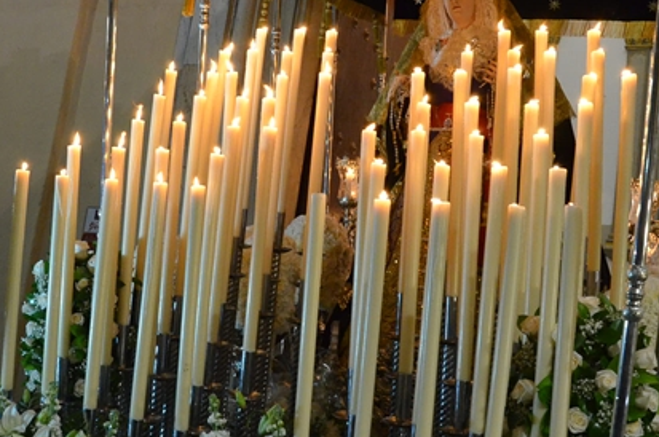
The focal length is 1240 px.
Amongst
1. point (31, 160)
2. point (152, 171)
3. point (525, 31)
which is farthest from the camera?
point (31, 160)

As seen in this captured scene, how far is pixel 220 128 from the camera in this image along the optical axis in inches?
121

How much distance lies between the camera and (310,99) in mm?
4729

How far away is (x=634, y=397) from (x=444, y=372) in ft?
1.18

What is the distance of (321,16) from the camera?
13.8 feet

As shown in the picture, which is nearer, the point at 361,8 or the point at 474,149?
the point at 474,149

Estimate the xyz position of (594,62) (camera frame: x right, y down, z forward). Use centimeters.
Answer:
(53, -31, 252)

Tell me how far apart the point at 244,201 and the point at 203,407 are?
0.47 metres

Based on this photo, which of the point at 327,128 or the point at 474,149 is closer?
the point at 474,149

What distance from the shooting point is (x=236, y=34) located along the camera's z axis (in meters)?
4.81

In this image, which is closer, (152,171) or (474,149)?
(474,149)

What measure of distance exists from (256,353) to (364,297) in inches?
13.9

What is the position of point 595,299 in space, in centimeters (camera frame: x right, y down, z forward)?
(52, 16, 245)

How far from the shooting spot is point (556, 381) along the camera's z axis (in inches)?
84.8

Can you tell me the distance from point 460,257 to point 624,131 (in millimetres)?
503

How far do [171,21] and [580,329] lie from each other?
3433 mm

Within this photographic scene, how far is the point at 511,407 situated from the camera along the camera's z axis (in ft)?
7.61

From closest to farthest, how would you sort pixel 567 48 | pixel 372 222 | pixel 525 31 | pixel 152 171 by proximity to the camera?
pixel 372 222
pixel 152 171
pixel 525 31
pixel 567 48

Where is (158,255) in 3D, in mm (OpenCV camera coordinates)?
(-358, 79, 2604)

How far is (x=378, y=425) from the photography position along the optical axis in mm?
2995

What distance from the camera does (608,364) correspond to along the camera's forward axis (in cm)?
229

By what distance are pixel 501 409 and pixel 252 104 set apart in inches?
38.3

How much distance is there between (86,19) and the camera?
19.4 feet
